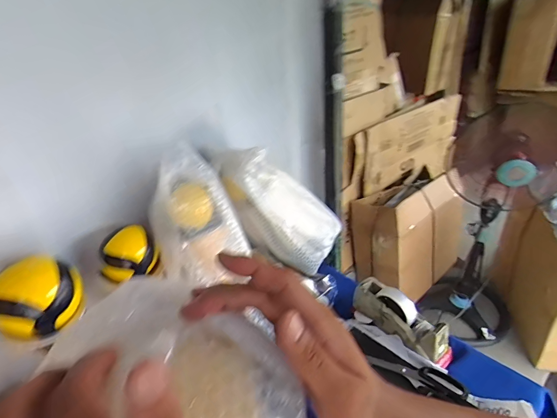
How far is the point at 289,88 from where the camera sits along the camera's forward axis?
0.890 metres

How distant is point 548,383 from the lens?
1.432 m

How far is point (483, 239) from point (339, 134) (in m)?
0.981

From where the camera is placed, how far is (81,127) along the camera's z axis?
2.718 ft

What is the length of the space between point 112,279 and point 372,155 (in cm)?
129.4

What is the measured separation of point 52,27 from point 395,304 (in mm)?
962

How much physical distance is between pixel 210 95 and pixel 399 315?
70.9 cm

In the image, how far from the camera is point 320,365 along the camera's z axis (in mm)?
224

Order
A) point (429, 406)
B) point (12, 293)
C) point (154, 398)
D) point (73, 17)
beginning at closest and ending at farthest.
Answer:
point (154, 398) → point (429, 406) → point (12, 293) → point (73, 17)

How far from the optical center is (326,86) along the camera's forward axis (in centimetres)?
81.9

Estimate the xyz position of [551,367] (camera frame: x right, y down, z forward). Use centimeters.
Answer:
(105.0, 61.0, 136.1)

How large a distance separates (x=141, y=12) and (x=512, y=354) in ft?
5.717

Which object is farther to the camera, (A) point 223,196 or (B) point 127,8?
(B) point 127,8

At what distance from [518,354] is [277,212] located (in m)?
1.292

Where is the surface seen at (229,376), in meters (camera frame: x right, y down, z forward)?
(-0.030, 0.104, 0.220)

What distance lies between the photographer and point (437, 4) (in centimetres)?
218.9

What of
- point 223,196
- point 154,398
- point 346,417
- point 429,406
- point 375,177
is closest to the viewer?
point 154,398

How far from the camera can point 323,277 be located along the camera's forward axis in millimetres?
861

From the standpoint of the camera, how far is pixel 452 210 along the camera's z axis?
64.43 inches

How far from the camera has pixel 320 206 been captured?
873mm

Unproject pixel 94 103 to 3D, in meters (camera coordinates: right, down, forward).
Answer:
(-0.437, -0.251, 0.841)

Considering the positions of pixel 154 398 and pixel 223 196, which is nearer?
pixel 154 398

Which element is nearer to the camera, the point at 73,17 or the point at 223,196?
the point at 223,196
